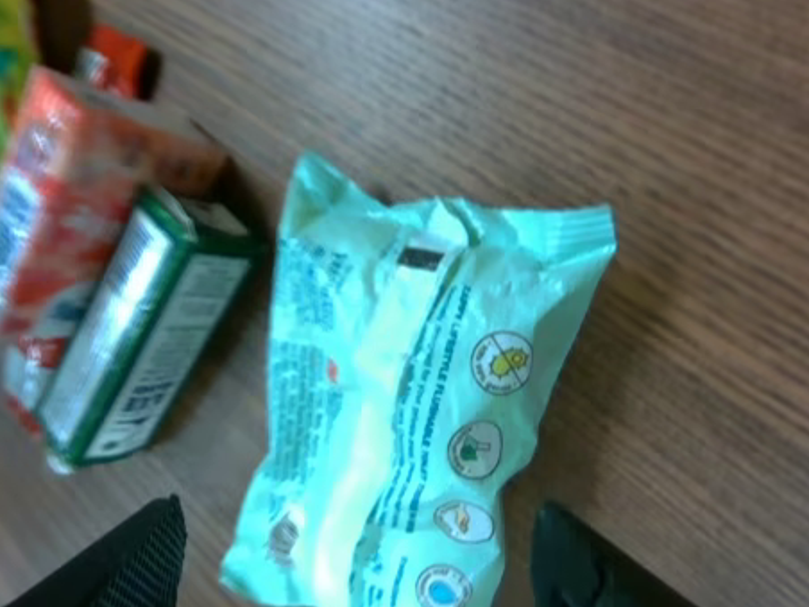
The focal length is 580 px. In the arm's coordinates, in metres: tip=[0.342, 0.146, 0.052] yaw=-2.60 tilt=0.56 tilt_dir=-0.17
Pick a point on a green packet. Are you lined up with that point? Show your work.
Green packet: at (435, 289)
Spot straight below the gripper: (418, 472)
Offset right in the image ≈ 0.002 m
Offset up in the image ≈ 0.038 m
Image right, in the arm's axes = (cos(yaw), sin(yaw)) = (cos(-2.60), sin(-2.60)) = (-0.857, -0.516)
Image up, in the arm's axes = (-sin(yaw), cos(yaw)) = (0.516, -0.857)
Move = offset right × image right + offset up × image up = 0.002 × (-0.857, -0.516) + 0.038 × (0.516, -0.857) = (0.018, -0.034) m
New position = tip + move = (0.342, 0.146) + (0.018, -0.034) = (0.360, 0.112) m
Length of the move = √(0.018² + (-0.034)²) = 0.038 m
Lined up (within 0.02 m)? 0.038 ≥ 0.02, so no
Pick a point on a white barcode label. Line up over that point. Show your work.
White barcode label: at (124, 296)
Spot straight below the gripper: (418, 472)
Offset right in the image ≈ -0.090 m
Offset up in the image ≈ 0.034 m
Image right, in the arm's axes = (cos(yaw), sin(yaw)) = (cos(-2.60), sin(-2.60)) = (-0.857, -0.516)
Image up, in the arm's axes = (-sin(yaw), cos(yaw)) = (0.516, -0.857)
Move = offset right × image right + offset up × image up = -0.090 × (-0.857, -0.516) + 0.034 × (0.516, -0.857) = (0.095, 0.017) m
New position = tip + move = (0.342, 0.146) + (0.095, 0.017) = (0.437, 0.163) m
Length of the move = √(0.095² + 0.017²) = 0.097 m
Already lined up (within 0.02 m)? 0.097 ≥ 0.02, so no
